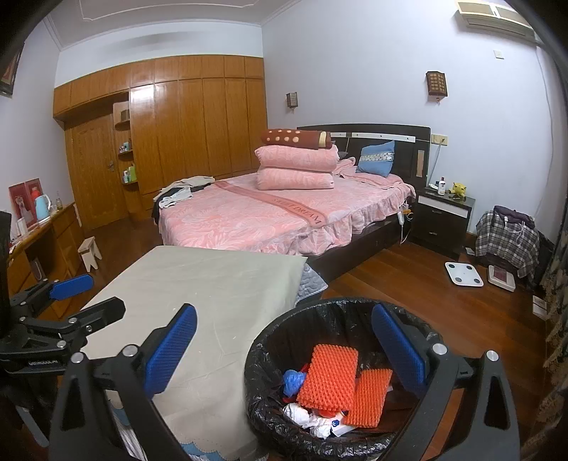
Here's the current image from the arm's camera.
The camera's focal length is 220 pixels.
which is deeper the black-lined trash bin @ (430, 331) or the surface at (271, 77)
the surface at (271, 77)

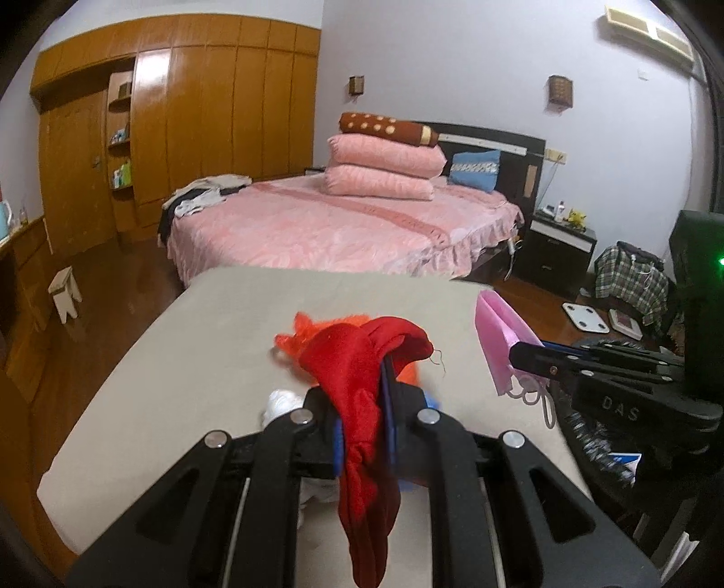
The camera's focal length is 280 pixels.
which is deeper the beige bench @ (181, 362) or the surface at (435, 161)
the surface at (435, 161)

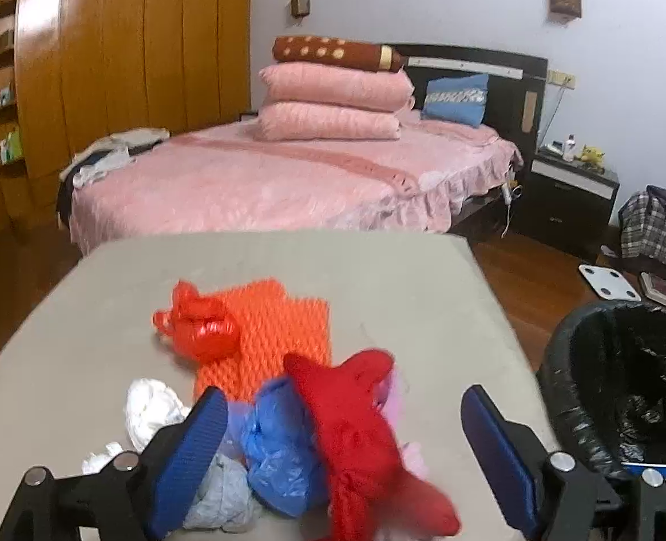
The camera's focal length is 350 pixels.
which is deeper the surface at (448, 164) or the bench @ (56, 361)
the surface at (448, 164)

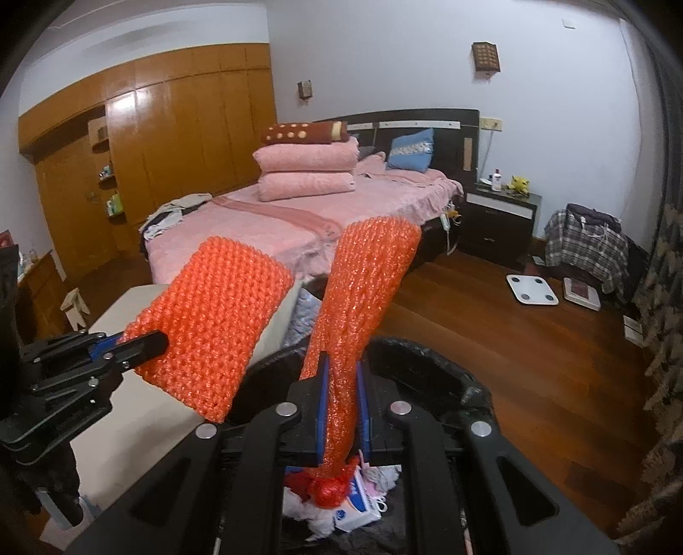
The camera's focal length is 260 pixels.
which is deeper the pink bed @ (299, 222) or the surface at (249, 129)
the surface at (249, 129)

